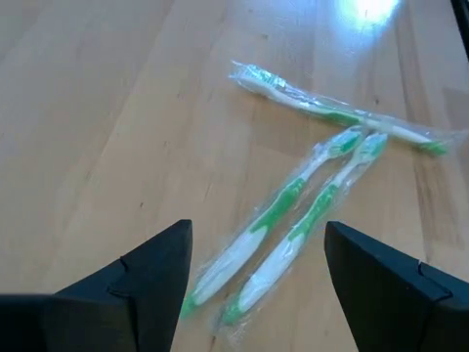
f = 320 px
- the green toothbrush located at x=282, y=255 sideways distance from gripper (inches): right: 0.9
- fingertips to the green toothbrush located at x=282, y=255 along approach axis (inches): 2.9
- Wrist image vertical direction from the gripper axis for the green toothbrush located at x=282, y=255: down
